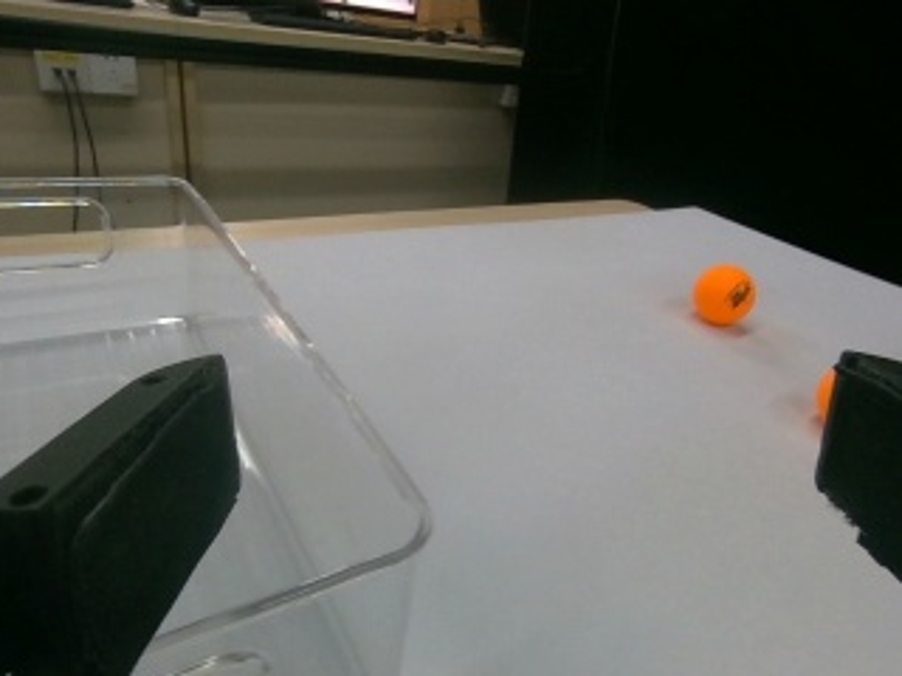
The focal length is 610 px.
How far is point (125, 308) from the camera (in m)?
0.314
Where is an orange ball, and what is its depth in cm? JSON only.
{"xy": [725, 288], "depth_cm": 40.1}
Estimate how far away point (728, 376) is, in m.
0.360
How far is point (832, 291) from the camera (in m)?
0.517
